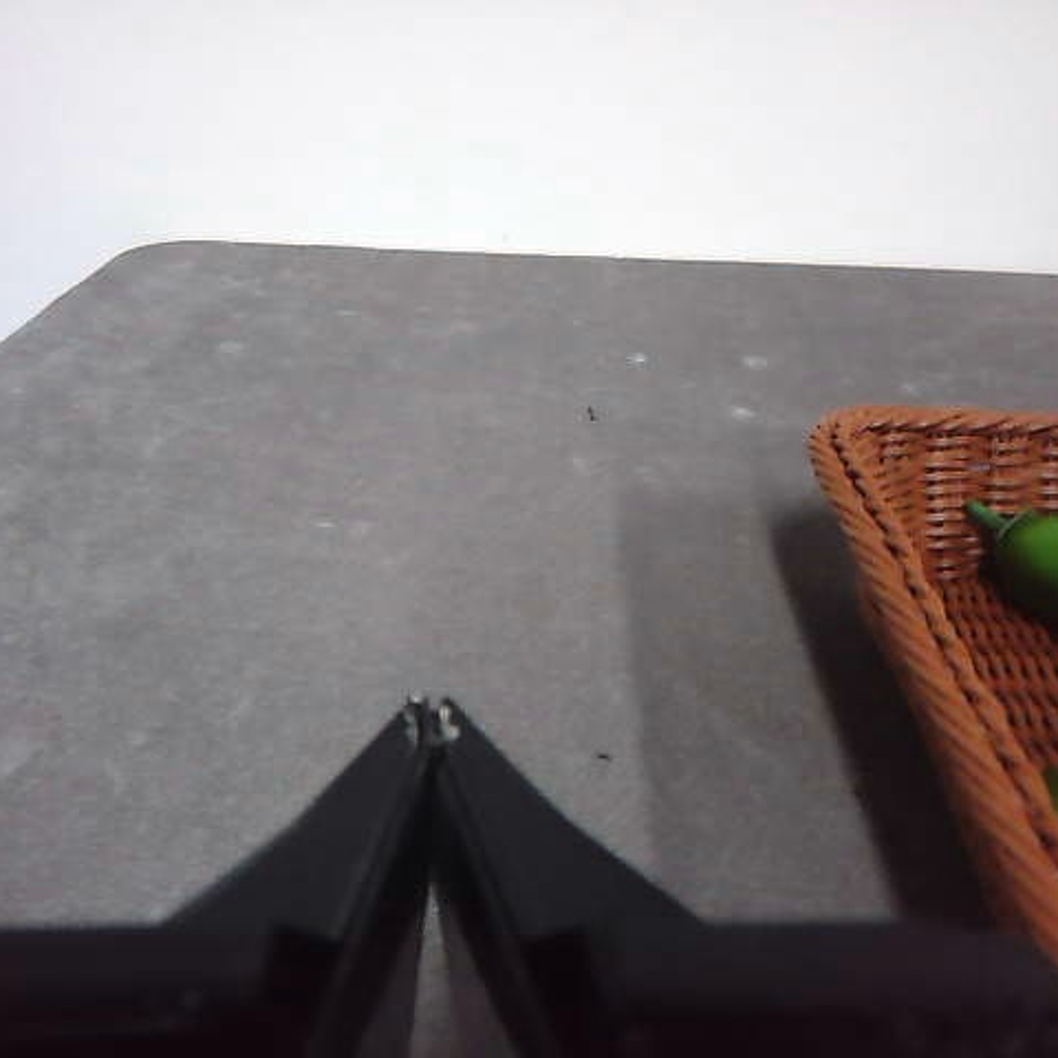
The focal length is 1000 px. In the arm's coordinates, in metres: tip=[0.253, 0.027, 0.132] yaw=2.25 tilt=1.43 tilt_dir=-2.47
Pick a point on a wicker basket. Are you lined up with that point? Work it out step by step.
Wicker basket: at (990, 717)
Spot straight below the gripper: below the picture
Offset right in the picture ≈ 0.127 m
Offset up in the picture ≈ 0.074 m
Picture right, in the arm's axes = (cos(yaw), sin(yaw)) = (cos(2.25), sin(2.25)) = (-0.628, 0.778)
Picture up, in the arm's axes = (-sin(yaw), cos(yaw)) = (-0.778, -0.628)
Move = offset right × picture right + offset up × picture up = 0.127 × (-0.628, 0.778) + 0.074 × (-0.778, -0.628) = (-0.137, 0.052) m
Target = tip + move = (0.253, 0.027) + (-0.137, 0.052) = (0.116, 0.079) m
Distance to move = √((-0.137)² + 0.052²) = 0.147 m
Lined up (within 0.02 m)? 0.147 ≥ 0.02, so no
